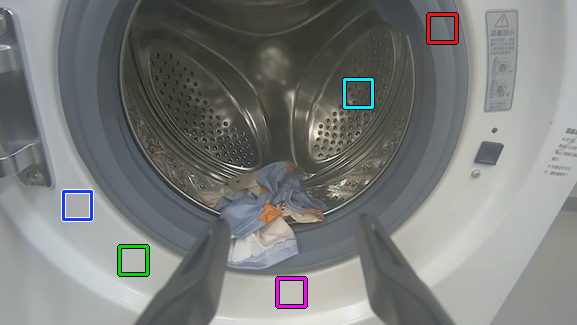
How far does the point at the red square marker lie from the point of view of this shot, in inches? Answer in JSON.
{"estimate_in": 9.8}
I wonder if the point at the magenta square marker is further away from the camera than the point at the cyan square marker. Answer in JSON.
{"estimate": false}
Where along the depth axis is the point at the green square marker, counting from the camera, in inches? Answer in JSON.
{"estimate_in": 13.0}
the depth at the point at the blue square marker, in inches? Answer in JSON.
{"estimate_in": 11.9}
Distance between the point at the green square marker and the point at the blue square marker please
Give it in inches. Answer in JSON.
{"estimate_in": 3.0}
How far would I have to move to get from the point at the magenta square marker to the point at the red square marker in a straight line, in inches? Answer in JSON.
{"estimate_in": 11.7}
